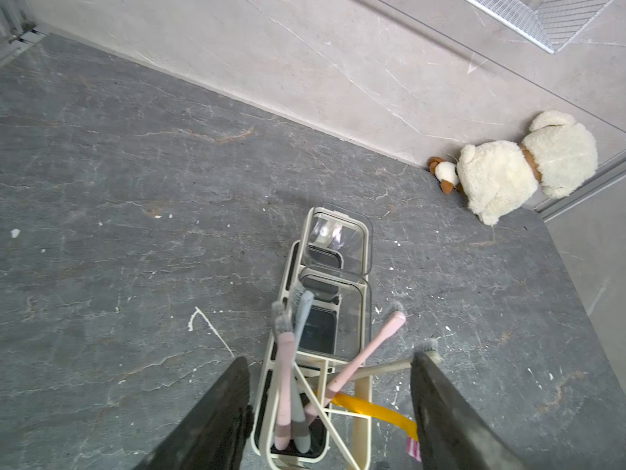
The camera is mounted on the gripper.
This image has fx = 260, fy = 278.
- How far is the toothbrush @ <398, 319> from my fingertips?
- About 11.4 centimetres.
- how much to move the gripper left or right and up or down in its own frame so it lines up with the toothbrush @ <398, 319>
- Right 5.0 centimetres, down 5.9 centimetres.
